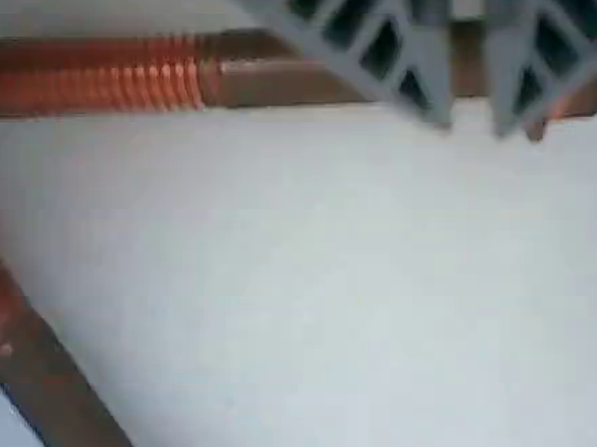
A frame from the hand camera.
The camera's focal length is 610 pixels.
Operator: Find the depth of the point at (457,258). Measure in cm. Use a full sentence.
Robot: The estimated depth of the point at (457,258) from the camera is 14.8 cm.
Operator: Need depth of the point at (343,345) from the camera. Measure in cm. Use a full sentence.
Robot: Along the camera's viewing axis, the point at (343,345) is 14.8 cm out.
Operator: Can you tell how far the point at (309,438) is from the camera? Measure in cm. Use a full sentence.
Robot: The camera sees the point at (309,438) at a depth of 14.8 cm.
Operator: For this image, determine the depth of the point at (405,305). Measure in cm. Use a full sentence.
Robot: The range from the camera to the point at (405,305) is 14.8 cm.
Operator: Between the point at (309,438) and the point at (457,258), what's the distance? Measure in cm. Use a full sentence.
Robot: The point at (457,258) lies at a distance from the point at (309,438) of about 5.6 cm.
